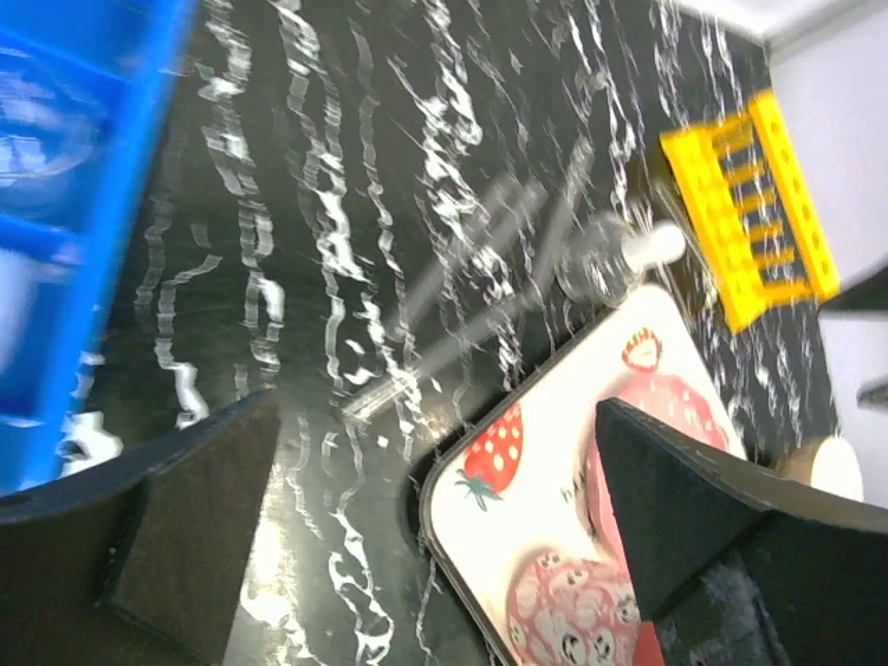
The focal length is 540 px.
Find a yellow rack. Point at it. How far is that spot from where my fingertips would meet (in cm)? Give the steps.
Where the fingertips would meet: pixel (439, 408), depth ~ 14.9 cm
Yellow rack: pixel (695, 151), depth ~ 61.2 cm
Forward = object depth - fingertip depth = 61.2 - 14.9 = 46.3 cm
Right of the fingertips ~ 28.7 cm
Down from the fingertips ~ -23.2 cm
Straight-line distance = sqrt(forward**2 + right**2 + down**2) = sqrt(46.3**2 + 28.7**2 + (-23.2)**2) = 59.2 cm
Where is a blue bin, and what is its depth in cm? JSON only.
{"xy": [115, 49], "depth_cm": 31.0}
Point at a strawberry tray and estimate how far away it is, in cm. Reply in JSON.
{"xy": [519, 526], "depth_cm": 42.3}
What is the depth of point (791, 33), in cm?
79.8
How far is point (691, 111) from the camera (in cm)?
64.8
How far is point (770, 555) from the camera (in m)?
0.07
